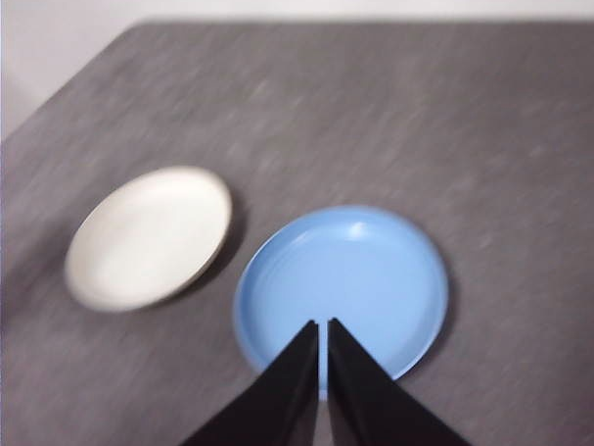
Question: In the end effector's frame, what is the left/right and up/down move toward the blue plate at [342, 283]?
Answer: right: 2.2 centimeters; down: 13.9 centimeters

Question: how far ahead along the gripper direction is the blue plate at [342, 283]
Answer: 28.6 centimeters

